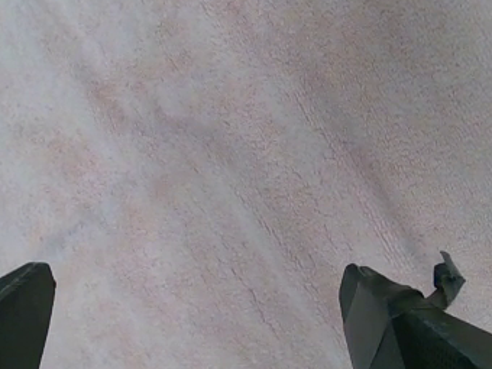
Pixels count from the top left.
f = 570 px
Distance from the fingertips to the towel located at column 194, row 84: 16 centimeters.
